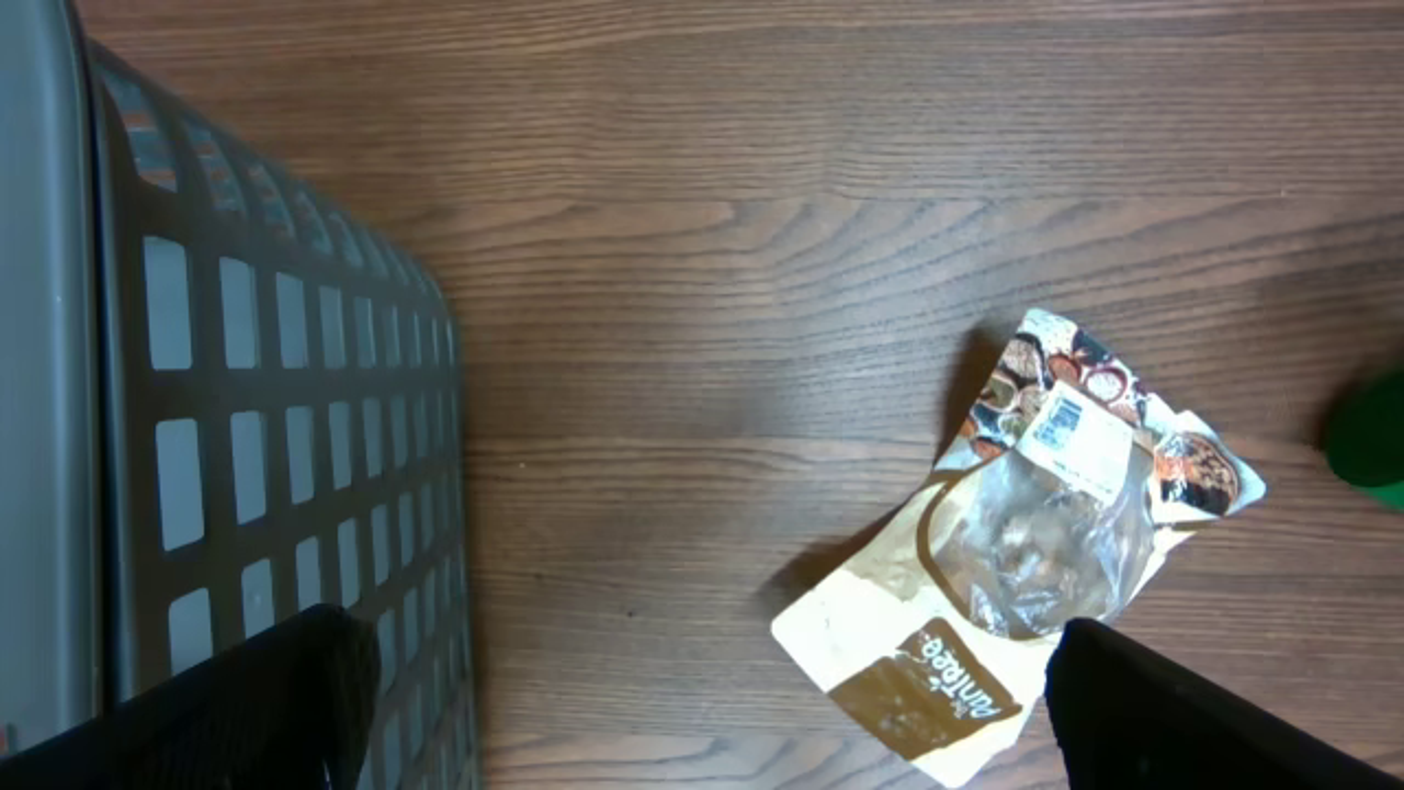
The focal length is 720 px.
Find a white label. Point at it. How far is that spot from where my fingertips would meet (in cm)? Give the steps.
Where the fingertips would meet: pixel (697, 650), depth ≈ 9.5 cm
White label: pixel (1076, 439), depth ≈ 31.9 cm
Forward = object depth - fingertip depth = 31.9 - 9.5 = 22.4 cm
Right of the fingertips ≈ 16.8 cm
Down from the fingertips ≈ -1.5 cm
Total distance = sqrt(forward^2 + right^2 + down^2) = sqrt(22.4^2 + 16.8^2 + (-1.5)^2) = 28.0 cm
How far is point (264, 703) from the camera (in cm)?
7.5
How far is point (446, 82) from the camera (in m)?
0.373
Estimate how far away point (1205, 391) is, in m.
0.363
